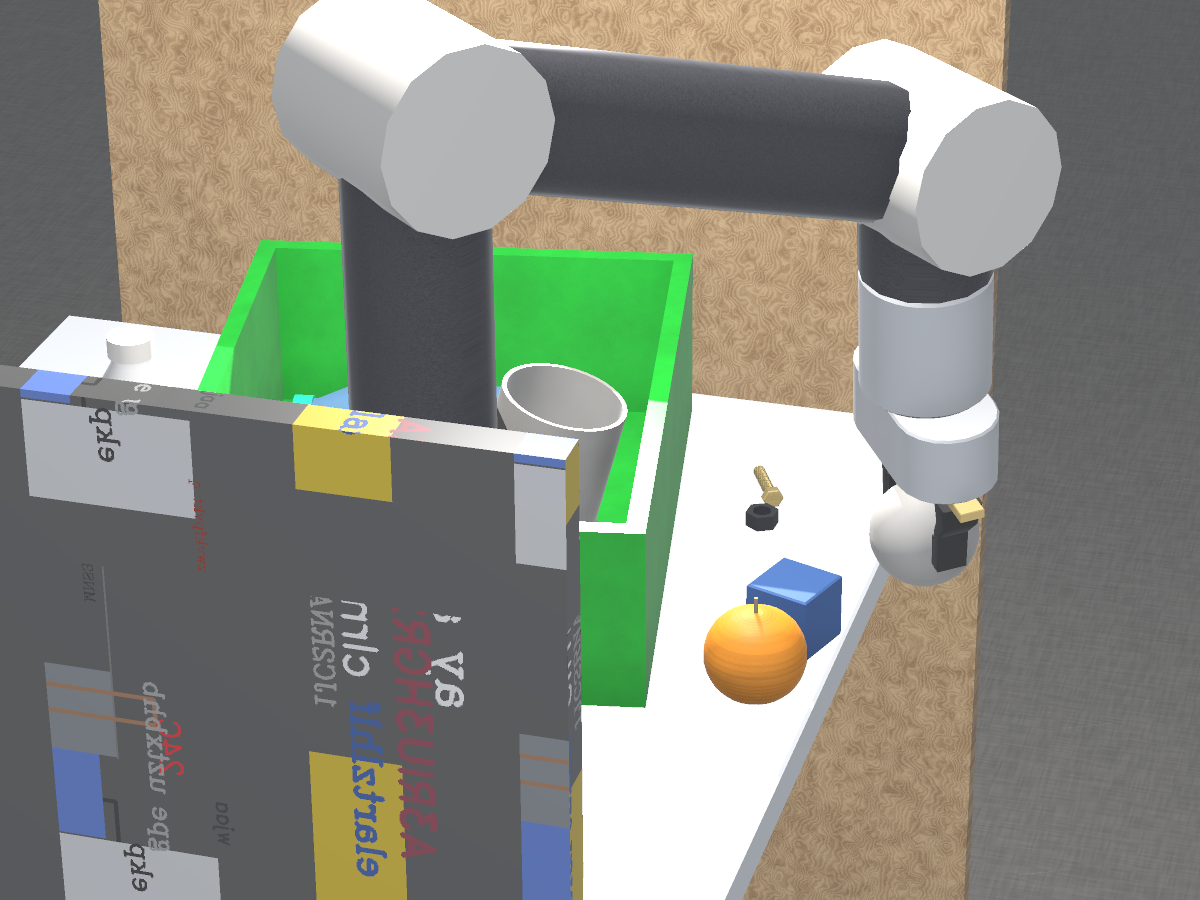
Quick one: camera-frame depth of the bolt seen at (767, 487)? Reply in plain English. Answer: Along the camera's viewing axis, the bolt seen at (767, 487) is 2.45m out.
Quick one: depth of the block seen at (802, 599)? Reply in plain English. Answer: Along the camera's viewing axis, the block seen at (802, 599) is 2.25m out.
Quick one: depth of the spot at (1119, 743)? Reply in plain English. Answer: Along the camera's viewing axis, the spot at (1119, 743) is 3.34m out.
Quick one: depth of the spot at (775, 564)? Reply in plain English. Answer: Along the camera's viewing axis, the spot at (775, 564) is 2.29m out.
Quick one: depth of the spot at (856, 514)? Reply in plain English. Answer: Along the camera's viewing axis, the spot at (856, 514) is 2.44m out.
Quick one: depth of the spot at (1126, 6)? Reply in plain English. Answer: Along the camera's viewing axis, the spot at (1126, 6) is 5.01m out.
